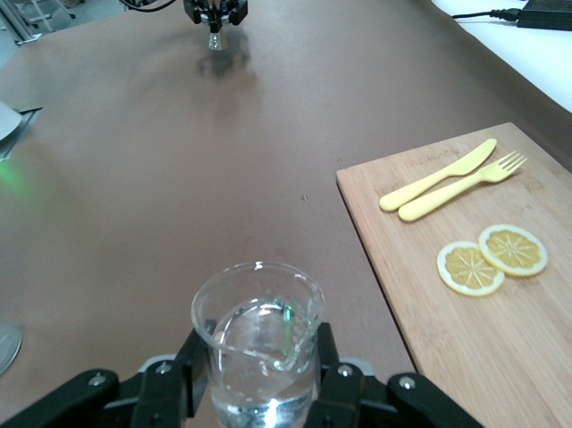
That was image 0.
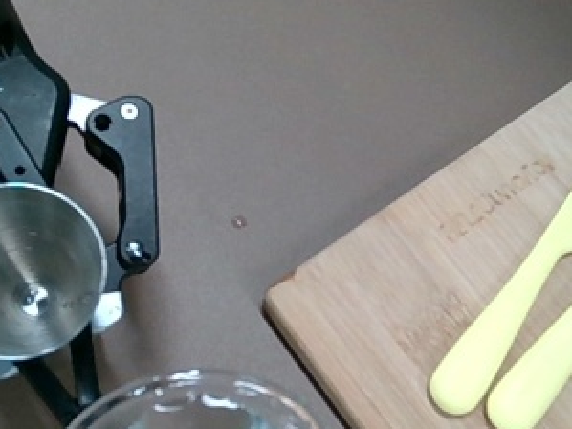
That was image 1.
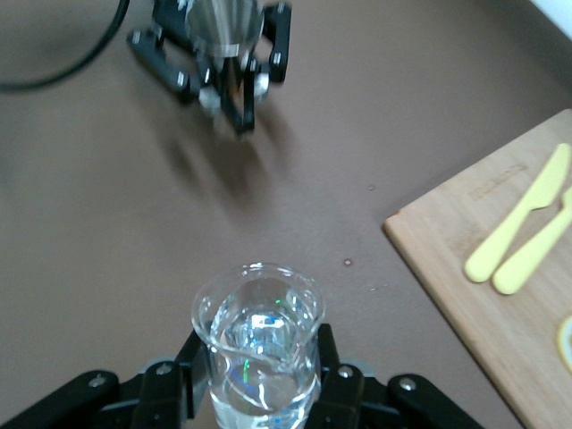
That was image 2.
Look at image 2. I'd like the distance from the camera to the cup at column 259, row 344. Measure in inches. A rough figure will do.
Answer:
6 inches
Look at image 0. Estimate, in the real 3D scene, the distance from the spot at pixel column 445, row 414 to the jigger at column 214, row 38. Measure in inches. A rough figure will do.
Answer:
33 inches
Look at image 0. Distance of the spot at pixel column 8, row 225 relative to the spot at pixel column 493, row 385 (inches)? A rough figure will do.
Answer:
27 inches
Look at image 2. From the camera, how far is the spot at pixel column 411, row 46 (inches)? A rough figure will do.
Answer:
16 inches
